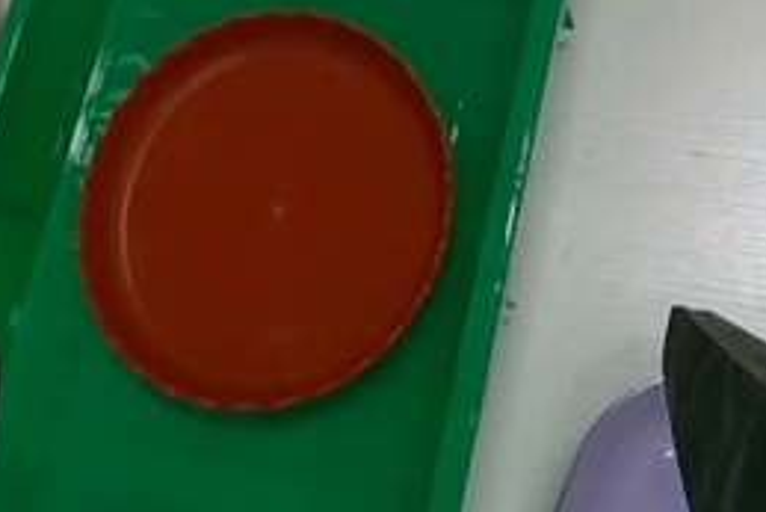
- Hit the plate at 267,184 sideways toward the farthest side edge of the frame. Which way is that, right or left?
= right
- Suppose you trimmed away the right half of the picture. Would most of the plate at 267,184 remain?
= yes
